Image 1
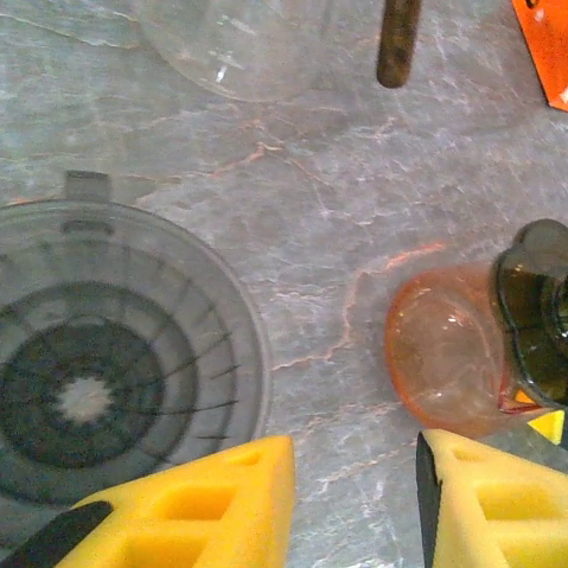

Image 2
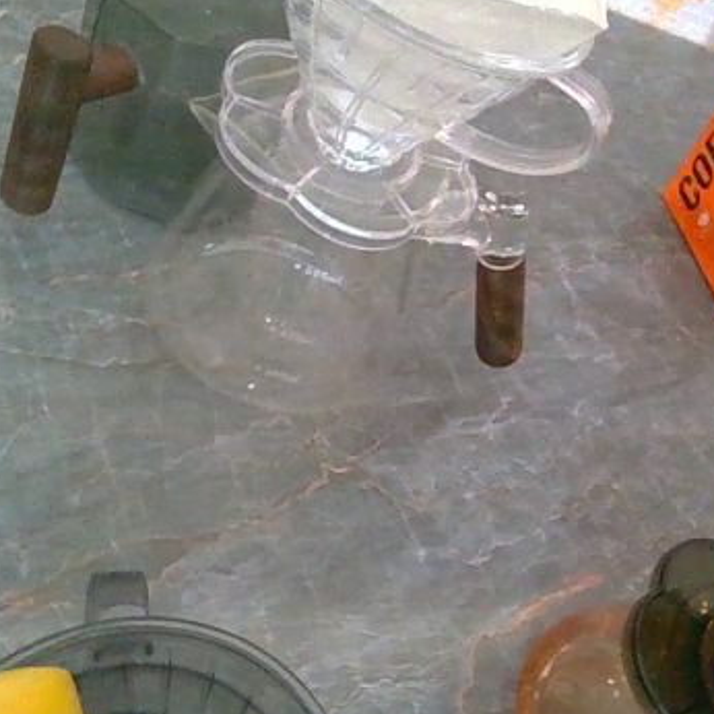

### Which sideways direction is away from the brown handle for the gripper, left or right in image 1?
left

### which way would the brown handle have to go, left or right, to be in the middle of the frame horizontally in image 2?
right

